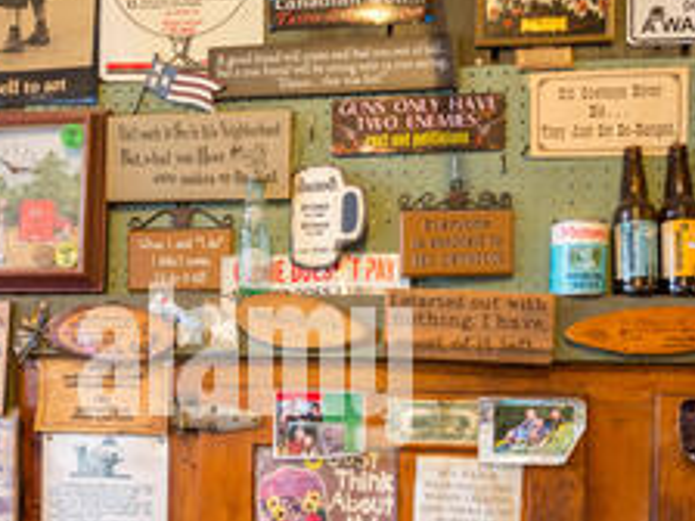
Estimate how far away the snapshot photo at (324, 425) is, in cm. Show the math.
Edges: (273, 425), (364, 425)
Physical size ≈ 19.2 cm
Size in pixels = 364 - 273 = 91 px
Focal length ≈ 960 px
Distance = focal length · physical size / size in pixels = 960 · 19.2 / 91 = 202.5 cm
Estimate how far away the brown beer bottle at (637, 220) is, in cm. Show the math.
Edges: (635, 145), (634, 295)
Physical size ≈ 28.9 cm
Size in pixels = √((635 - 634)² + (295 - 145)²) = 150 px
Distance = focal length · physical size / size in pixels = 960 · 28.9 / 150 = 185.0 cm
